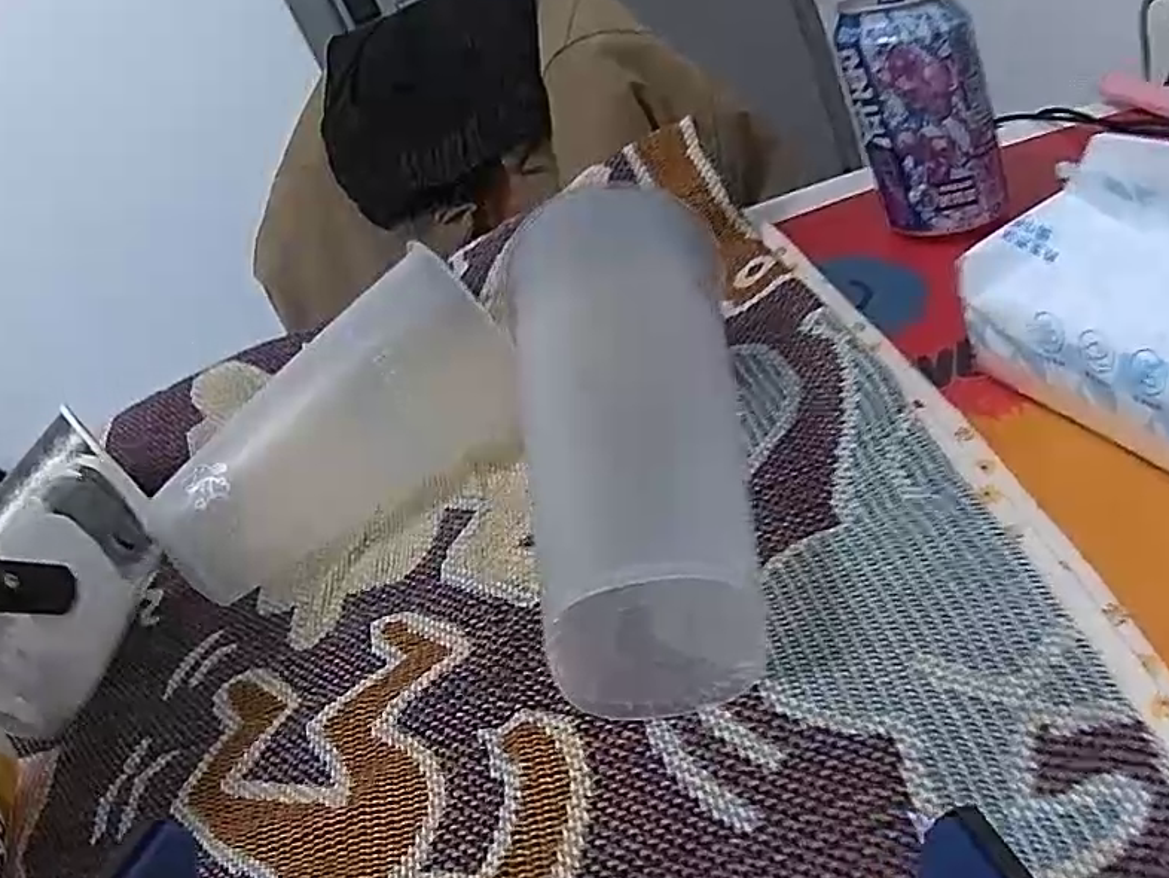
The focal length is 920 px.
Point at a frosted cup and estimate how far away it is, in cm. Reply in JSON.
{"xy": [638, 478], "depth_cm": 23.0}
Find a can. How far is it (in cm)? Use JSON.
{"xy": [903, 40], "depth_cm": 32.0}
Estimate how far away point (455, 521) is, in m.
0.35
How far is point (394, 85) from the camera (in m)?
0.86
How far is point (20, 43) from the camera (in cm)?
130.4
